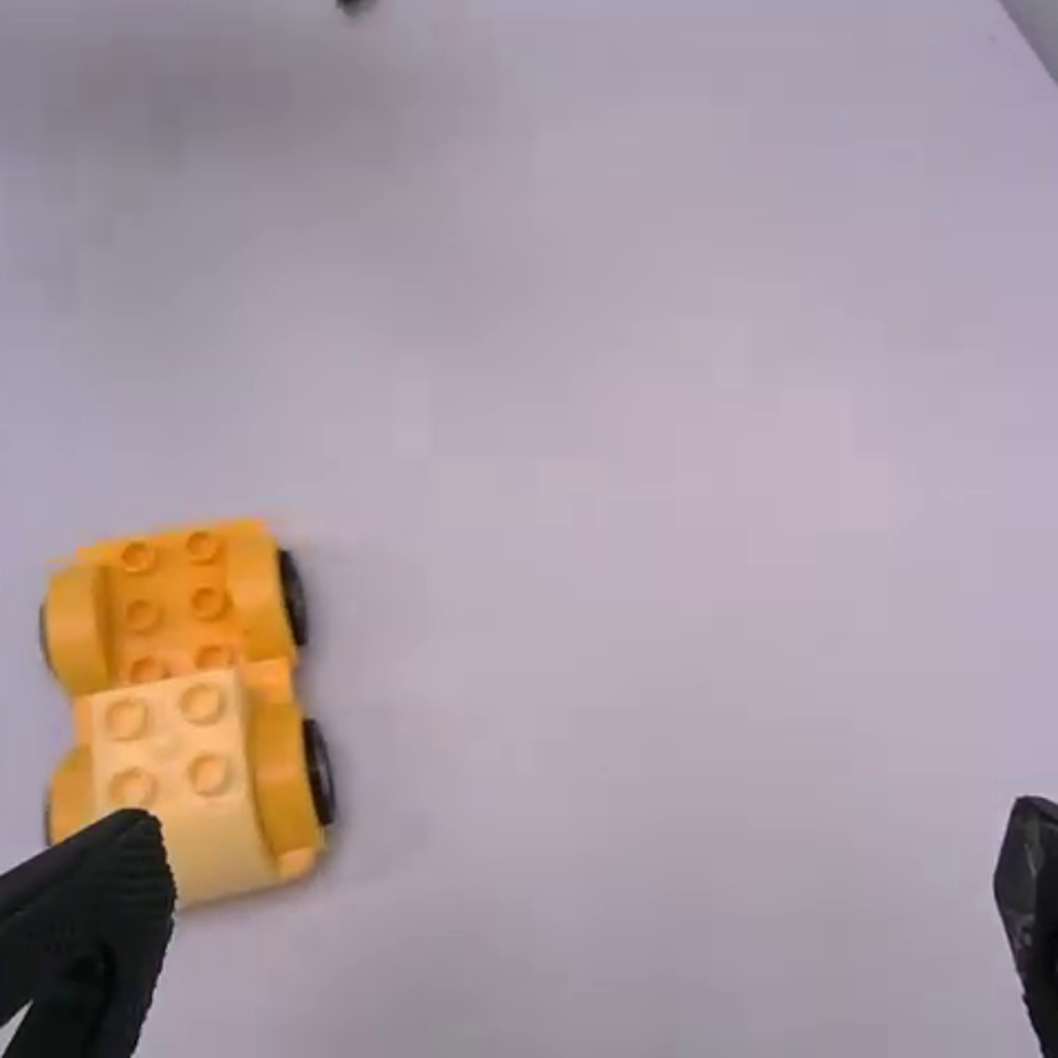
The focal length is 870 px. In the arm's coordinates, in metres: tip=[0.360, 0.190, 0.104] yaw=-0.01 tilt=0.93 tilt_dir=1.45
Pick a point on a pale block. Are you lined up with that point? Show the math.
Pale block: at (181, 772)
Spot straight below the gripper: (498, 922)
Offset right in the image ≈ -0.072 m
Offset up in the image ≈ 0.027 m
Image right, in the arm's axes = (cos(yaw), sin(yaw)) = (cos(-0.01), sin(-0.01)) = (1.000, -0.010)
Image up, in the arm's axes = (-sin(yaw), cos(yaw)) = (0.010, 1.000)
Move = offset right * image right + offset up * image up = -0.072 * (1.000, -0.010) + 0.027 * (0.010, 1.000) = (-0.072, 0.028) m
Target = tip + move = (0.360, 0.190) + (-0.072, 0.028) = (0.288, 0.218) m
Length of the move = sqrt((-0.072)^2 + 0.028^2) = 0.077 m
Lined up (within 0.02 m)? 0.077 >= 0.02, so no
